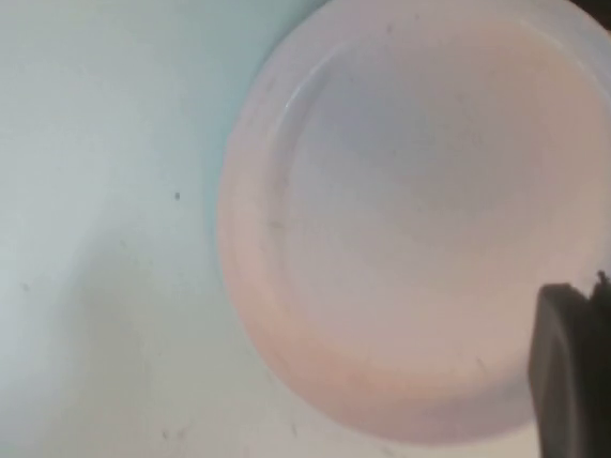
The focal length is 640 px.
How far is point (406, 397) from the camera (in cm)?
27.0
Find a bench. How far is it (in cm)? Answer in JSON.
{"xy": [97, 158], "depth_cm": 38.1}
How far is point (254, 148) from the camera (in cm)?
31.6
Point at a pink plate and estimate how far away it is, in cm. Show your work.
Position in the image: (439, 202)
Opposite edges: (273, 369), (600, 27)
Size in pixels = √((600 − 273)² + (369 − 27)²) = 473 px
Actual size ≈ 19.7 cm
Depth = focal length × actual size ÷ size in pixels = 640 × 19.7 ÷ 473 = 26.7 cm
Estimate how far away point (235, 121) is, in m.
0.321
